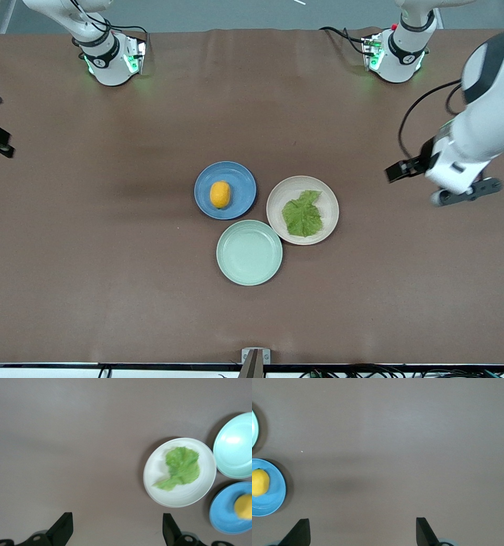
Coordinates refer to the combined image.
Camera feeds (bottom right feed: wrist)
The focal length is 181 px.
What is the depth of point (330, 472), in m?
0.608
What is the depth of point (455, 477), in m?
0.594
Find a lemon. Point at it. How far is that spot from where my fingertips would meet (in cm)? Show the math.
Where the fingertips would meet: pixel (363, 521), depth ≈ 16.4 cm
Lemon: pixel (258, 482), depth ≈ 55.9 cm
Ahead = object depth - fingertip depth = 55.9 - 16.4 = 39.5 cm
Right of the fingertips ≈ -35.5 cm
Down from the fingertips ≈ 2.6 cm
Straight-line distance = sqrt(ahead^2 + right^2 + down^2) = sqrt(39.5^2 + (-35.5)^2 + 2.6^2) = 53.2 cm
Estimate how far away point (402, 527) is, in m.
0.620
